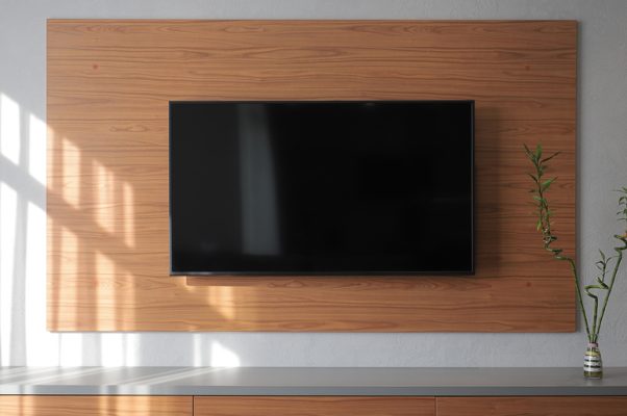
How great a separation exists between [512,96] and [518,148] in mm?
220

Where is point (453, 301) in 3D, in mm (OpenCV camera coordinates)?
(584, 388, 2387)

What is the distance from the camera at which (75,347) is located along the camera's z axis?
7.89ft

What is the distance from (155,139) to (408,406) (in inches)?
57.5

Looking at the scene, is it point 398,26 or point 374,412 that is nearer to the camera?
point 374,412

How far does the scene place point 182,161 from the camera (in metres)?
2.33

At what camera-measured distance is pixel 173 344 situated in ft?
7.89

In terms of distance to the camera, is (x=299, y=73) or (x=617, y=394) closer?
(x=617, y=394)

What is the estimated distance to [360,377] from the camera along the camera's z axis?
7.29 feet

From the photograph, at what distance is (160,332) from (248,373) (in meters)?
0.42

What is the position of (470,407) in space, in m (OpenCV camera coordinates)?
(0.56, 0.71, 2.04)

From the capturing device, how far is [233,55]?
241cm

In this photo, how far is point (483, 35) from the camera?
2.41m

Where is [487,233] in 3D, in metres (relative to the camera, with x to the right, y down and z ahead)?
(0.73, 0.11, 2.40)

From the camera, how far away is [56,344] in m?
2.41

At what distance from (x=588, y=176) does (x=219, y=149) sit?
1553 millimetres

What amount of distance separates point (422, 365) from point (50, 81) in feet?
6.45

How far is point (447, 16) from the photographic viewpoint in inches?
95.7

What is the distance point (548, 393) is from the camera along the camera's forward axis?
2039 millimetres

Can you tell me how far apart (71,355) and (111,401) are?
0.46 metres
